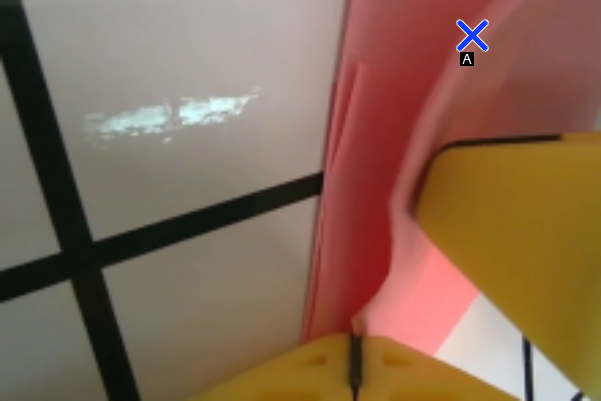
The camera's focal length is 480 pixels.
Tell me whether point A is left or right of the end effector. Right.
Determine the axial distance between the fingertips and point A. 3.9 cm.
